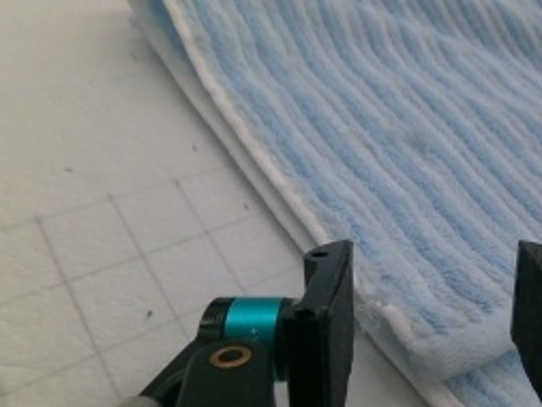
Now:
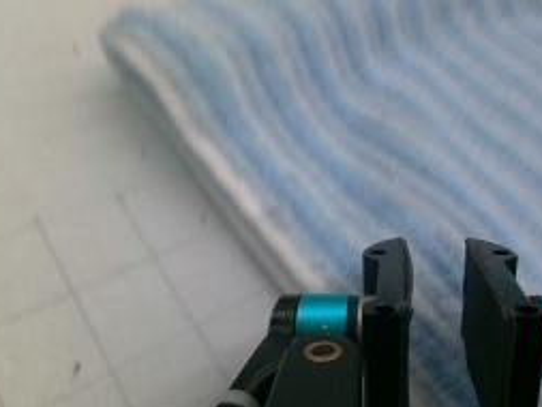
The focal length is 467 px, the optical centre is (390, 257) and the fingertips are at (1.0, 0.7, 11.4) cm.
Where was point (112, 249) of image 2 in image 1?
[171, 223]
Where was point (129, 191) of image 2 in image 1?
[184, 178]
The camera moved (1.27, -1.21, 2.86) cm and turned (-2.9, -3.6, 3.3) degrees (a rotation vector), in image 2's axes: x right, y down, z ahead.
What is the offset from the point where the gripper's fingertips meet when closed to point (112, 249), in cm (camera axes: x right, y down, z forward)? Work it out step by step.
In image 1: (171, 223)
Lens distortion: small
Corrected for the turn = (171, 223) rotated by (2.9, 3.6, -3.3) degrees = (203, 212)
Shift in x = 203 - 112 = 91 px
Pixels from centre = 203 - 390 = -187 px
Depth = (focal length * move right - pixels from centre * move ahead) / shift = (467 * 1.27 - (-187) * 2.86) / 91 = (593.09 - (-534.82)) / 91 = 1127.91 / 91 = 12.4 cm
Right of the camera = (x - centre x) * depth / focal length = (112 - 390) * 12.4 / 467 = -7.4 cm
Down from the camera = (y - centre y) * depth / focal length = (249 - 257) * 12.4 / 467 = -0.2 cm
From the fingertips = (right, down, depth) - fingertips = (-7.4, -0.2, 12.4) - (1.0, 0.7, 11.4) = (-8.4, -0.9, 1.0) cm
Between the fingers? no
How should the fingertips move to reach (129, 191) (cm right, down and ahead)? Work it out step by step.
In image 1: (184, 178)
Lens distortion: small
Corrected for the turn = (184, 178) rotated by (2.9, 3.6, -3.3) degrees = (212, 167)
Shift in x = 212 - 129 = 83 px
Pixels from centre = 212 - 390 = -178 px
Depth = (focal length * move right - pixels from centre * move ahead) / shift = (467 * 1.27 - (-178) * 2.86) / 83 = (593.09 - (-509.08)) / 83 = 1102.17 / 83 = 13.3 cm
Right of the camera = (x - centre x) * depth / focal length = (129 - 390) * 13.3 / 467 = -7.4 cm
Down from the camera = (y - centre y) * depth / focal length = (191 - 257) * 13.3 / 467 = -1.9 cm
From the fingertips = (right, down, depth) - fingertips = (-7.4, -1.9, 13.3) - (1.0, 0.7, 11.4) = (-8.4, -2.6, 1.9) cm
Between the fingers? no
